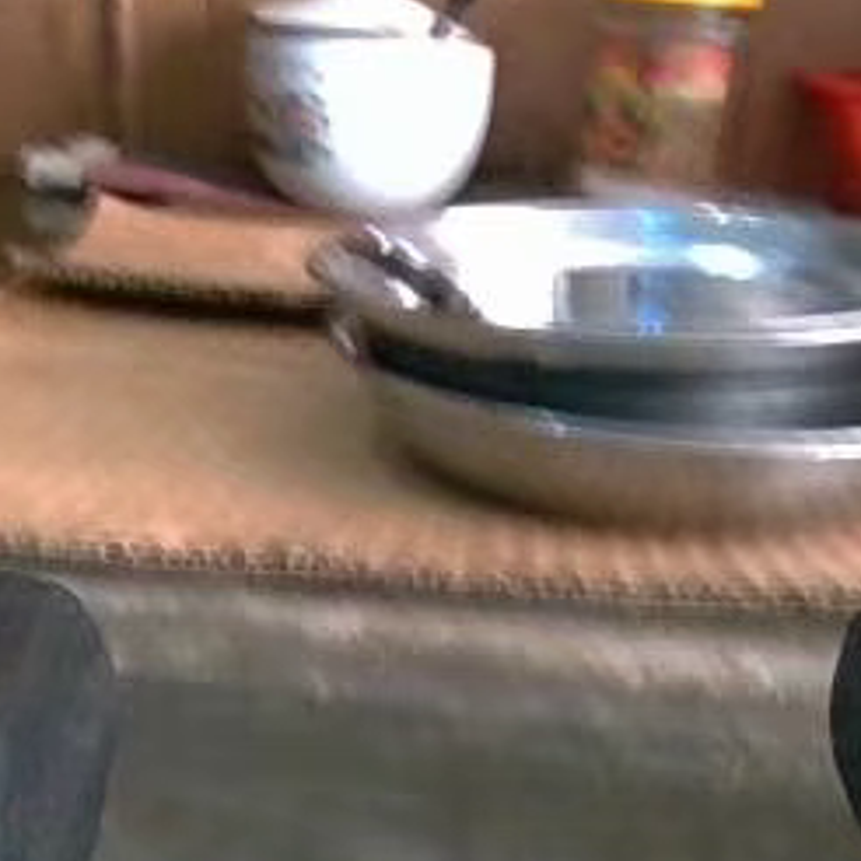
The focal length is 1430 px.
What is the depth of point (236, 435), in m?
0.351
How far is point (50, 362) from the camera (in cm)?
40.1
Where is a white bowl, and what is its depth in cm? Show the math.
Position in the image: (369, 127)
Edge pixels: (250, 120), (485, 128)
Span in pixels = √((485 - 250)² + (128 - 120)²) = 235 px
Real span ≈ 10.9 cm
Distance = focal length · real span / span in pixels = 1430 · 10.9 / 235 = 66.3 cm
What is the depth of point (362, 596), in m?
0.271
